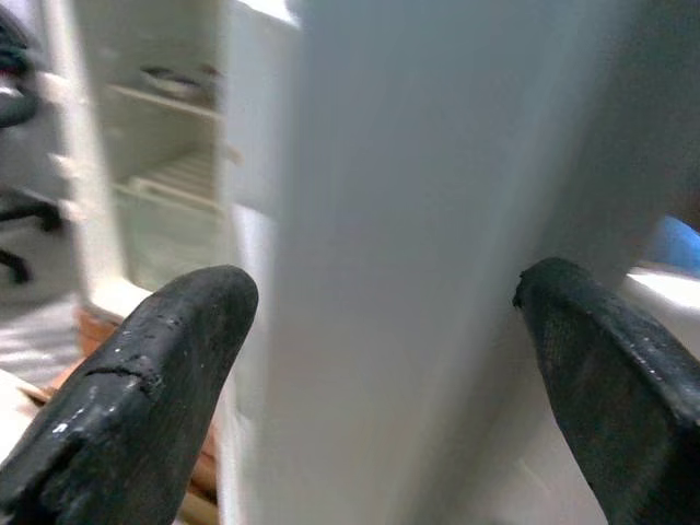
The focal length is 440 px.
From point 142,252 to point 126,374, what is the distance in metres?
0.89

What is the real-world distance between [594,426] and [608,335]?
0.63 inches

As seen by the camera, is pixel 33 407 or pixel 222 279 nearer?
pixel 222 279

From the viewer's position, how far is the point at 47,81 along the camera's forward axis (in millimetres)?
680

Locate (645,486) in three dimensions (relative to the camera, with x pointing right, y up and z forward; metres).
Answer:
(0.042, -0.032, 0.062)

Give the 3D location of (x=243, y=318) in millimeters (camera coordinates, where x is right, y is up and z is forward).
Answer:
(-23, -13, 94)

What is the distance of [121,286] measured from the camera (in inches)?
34.75

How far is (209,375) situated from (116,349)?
21 mm

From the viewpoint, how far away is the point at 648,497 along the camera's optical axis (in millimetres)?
62

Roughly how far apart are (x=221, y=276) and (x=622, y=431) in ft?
0.25

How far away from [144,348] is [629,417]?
0.07m

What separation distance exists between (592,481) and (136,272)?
943mm

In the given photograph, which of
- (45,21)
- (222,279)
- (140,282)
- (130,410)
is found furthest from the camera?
(140,282)

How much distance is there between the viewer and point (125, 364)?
0.195 ft

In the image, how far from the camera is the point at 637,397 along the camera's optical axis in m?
0.06

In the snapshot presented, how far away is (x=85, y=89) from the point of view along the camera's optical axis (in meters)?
0.70

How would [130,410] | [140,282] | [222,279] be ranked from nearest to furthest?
[130,410], [222,279], [140,282]

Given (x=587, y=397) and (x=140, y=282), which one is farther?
(x=140, y=282)

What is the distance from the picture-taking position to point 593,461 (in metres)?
0.07

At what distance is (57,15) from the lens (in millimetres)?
635

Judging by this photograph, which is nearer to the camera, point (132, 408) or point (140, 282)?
point (132, 408)

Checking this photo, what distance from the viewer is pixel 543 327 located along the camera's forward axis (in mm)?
91

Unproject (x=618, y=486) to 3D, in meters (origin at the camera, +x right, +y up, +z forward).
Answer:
(0.042, -0.035, 0.068)
